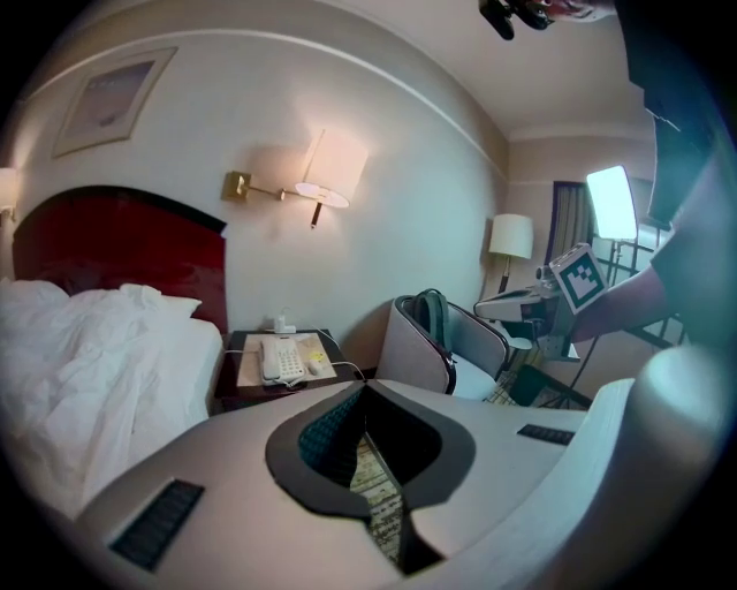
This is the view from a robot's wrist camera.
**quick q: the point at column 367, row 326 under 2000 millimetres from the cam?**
Yes.

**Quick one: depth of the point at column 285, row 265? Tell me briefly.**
Its depth is about 803 millimetres.

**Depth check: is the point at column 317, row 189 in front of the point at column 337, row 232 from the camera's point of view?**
Yes.

